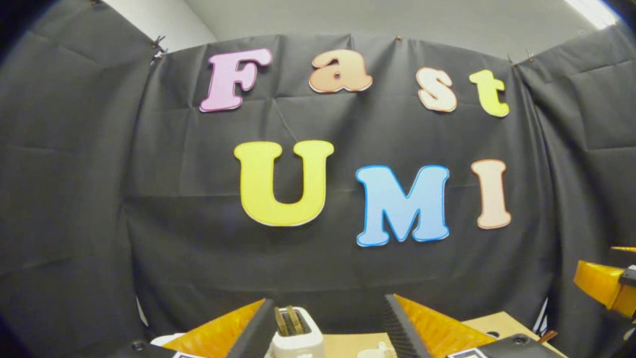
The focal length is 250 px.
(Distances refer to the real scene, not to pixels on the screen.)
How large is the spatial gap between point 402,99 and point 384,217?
1.751 feet

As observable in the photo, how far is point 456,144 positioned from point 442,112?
165mm

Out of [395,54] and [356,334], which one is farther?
[395,54]

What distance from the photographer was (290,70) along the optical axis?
918 mm

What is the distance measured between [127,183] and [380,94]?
3.774 ft

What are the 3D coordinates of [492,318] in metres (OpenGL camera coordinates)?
(0.707, -0.628, -0.634)

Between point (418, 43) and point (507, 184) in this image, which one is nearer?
point (507, 184)

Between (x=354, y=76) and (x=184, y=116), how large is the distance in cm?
72.7

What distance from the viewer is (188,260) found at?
0.81 metres

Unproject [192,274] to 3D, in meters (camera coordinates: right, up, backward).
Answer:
(-0.506, -0.422, -0.804)

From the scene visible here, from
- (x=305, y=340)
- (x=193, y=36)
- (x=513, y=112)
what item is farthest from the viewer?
(x=193, y=36)

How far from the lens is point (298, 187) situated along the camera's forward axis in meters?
0.86

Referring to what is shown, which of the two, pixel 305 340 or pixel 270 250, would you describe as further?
pixel 270 250

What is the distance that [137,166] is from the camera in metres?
0.83

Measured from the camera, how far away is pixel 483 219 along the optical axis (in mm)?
799

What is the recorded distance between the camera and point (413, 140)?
0.87m

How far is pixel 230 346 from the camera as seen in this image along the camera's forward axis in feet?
0.25

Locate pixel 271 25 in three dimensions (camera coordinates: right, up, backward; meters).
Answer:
(-0.453, 1.684, -1.876)

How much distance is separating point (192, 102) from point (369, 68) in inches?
29.82

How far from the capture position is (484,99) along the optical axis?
2.878ft

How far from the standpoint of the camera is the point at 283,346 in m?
0.47

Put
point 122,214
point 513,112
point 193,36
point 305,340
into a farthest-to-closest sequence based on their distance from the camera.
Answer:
point 193,36
point 513,112
point 122,214
point 305,340

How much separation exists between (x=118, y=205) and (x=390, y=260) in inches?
44.11
